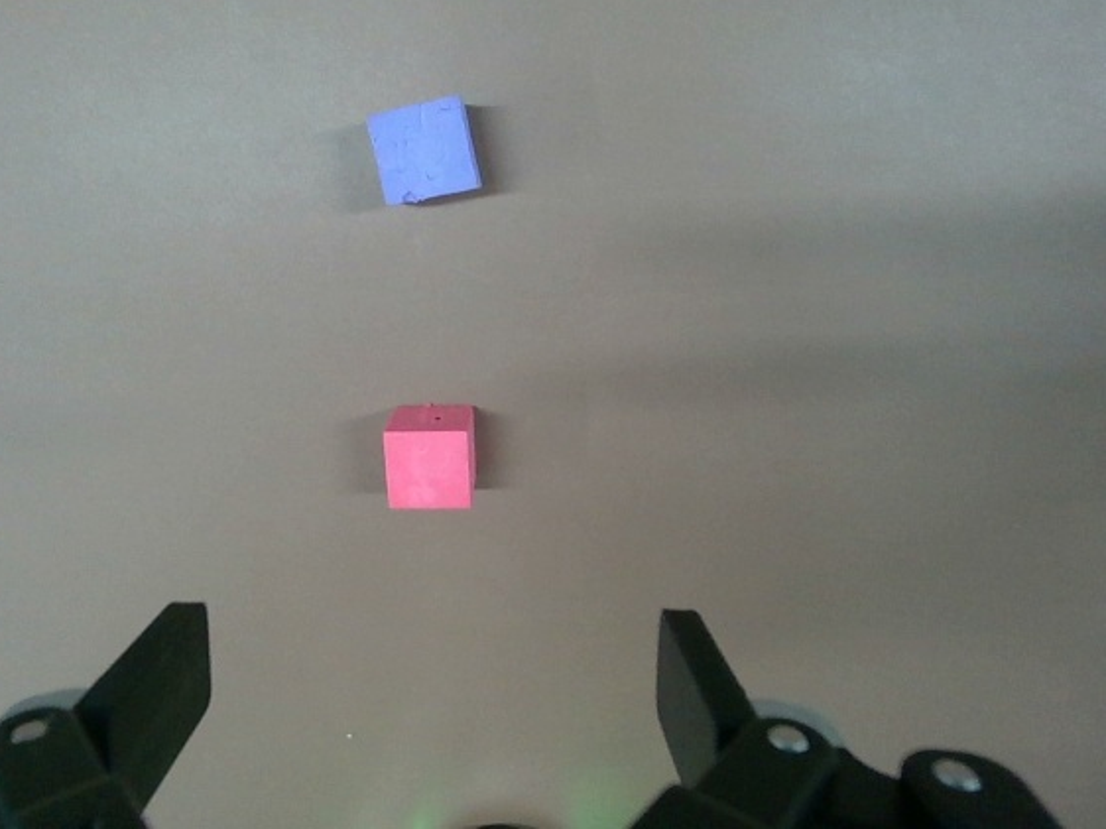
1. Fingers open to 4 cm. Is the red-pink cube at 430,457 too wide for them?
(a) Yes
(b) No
a
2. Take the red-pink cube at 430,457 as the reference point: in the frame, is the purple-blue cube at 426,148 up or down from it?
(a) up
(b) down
a
